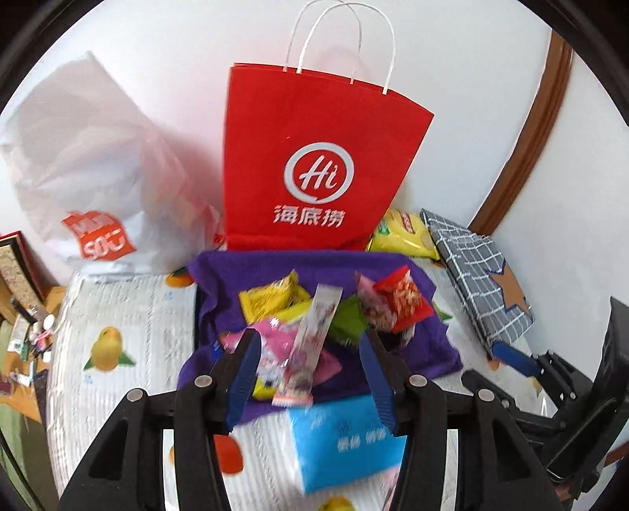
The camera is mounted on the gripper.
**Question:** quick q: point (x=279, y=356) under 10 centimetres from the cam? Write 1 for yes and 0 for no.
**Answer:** 0

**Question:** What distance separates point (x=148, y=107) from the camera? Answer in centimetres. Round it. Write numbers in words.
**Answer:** twenty-three centimetres

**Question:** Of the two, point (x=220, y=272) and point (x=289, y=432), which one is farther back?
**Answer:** point (x=220, y=272)

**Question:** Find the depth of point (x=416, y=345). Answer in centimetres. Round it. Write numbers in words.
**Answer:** thirty-two centimetres

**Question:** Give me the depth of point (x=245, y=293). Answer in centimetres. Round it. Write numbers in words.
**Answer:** thirty-one centimetres

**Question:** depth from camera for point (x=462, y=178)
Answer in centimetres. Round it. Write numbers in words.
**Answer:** forty-seven centimetres

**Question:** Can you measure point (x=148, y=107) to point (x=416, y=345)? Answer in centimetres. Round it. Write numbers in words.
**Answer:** fifty-three centimetres

